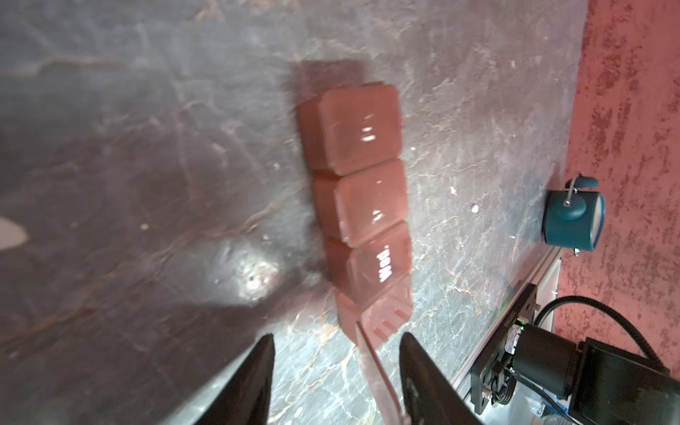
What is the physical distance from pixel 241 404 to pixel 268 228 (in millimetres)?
54

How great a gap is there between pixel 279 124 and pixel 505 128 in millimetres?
237

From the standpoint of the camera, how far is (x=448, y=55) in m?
0.159

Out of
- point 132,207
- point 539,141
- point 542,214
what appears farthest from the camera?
point 542,214

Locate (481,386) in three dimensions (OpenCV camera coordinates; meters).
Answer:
(0.165, 0.188, 0.273)

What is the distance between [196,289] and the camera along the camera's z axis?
8.6 centimetres

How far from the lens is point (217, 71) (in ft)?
0.262

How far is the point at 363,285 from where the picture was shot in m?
0.104

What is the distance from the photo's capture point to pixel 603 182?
1.431 feet

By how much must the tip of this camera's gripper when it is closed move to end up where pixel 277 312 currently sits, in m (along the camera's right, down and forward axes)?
(-0.026, -0.008, 0.013)

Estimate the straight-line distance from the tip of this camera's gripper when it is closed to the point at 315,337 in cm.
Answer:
3.2

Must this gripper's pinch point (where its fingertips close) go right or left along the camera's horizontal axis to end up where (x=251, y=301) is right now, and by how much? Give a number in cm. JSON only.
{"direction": "left", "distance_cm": 3.5}

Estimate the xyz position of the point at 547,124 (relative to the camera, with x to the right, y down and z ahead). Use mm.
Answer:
(280, -108, 318)

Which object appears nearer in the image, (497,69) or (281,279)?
(281,279)

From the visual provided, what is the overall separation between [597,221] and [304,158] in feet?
1.519

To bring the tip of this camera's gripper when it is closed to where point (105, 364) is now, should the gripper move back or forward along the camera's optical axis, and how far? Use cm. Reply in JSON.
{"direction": "back", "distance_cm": 2.1}

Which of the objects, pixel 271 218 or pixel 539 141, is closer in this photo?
pixel 271 218

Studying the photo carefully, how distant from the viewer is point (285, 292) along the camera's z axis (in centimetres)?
10.8

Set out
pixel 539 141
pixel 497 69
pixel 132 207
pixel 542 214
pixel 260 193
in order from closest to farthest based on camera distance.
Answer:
pixel 132 207
pixel 260 193
pixel 497 69
pixel 539 141
pixel 542 214

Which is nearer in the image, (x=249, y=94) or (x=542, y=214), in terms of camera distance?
(x=249, y=94)

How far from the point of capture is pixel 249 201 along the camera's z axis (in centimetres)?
9.2

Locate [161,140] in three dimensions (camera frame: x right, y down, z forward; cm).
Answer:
(-5.4, -2.0, 7.3)

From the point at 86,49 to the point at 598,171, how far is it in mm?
661

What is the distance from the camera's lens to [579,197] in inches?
13.33

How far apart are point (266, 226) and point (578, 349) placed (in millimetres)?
359

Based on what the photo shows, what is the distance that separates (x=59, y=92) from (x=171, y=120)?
0.92 inches

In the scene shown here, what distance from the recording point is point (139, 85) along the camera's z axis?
69mm
